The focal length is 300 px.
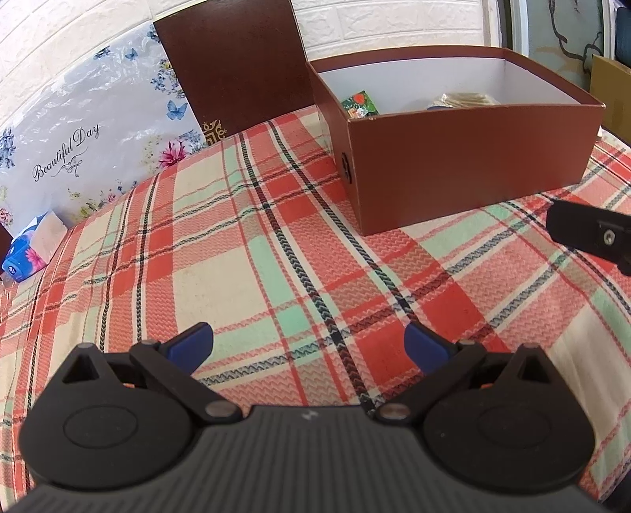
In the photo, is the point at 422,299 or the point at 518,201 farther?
the point at 518,201

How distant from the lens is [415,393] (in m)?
0.065

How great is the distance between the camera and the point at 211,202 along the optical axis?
336 millimetres

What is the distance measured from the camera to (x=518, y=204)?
0.226 metres

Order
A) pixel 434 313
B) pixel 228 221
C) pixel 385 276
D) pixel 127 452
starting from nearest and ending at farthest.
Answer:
pixel 127 452 → pixel 434 313 → pixel 385 276 → pixel 228 221

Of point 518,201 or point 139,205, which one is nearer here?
point 518,201

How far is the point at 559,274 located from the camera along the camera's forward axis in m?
0.163

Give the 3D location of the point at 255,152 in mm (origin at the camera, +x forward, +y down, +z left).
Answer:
(386, -143, 71)

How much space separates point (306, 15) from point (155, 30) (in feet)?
0.831

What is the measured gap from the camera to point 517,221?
212 mm

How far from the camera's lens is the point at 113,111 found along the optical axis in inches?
14.18

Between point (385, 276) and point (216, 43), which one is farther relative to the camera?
point (216, 43)

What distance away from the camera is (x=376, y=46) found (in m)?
0.455

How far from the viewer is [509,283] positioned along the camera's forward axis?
6.95 inches

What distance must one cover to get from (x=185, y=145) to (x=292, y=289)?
0.370 m

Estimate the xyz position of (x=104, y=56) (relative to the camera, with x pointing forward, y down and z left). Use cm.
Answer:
(29.5, -31.3, 31.9)

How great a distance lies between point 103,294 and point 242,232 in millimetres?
179

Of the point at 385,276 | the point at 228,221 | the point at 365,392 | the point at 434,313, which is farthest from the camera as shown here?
the point at 228,221

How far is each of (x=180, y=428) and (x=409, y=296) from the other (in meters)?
0.177

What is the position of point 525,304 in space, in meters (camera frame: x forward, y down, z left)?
(0.161, 0.034, -0.152)

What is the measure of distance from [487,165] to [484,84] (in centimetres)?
22.4

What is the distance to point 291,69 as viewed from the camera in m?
0.424

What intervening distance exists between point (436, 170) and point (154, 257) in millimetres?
288
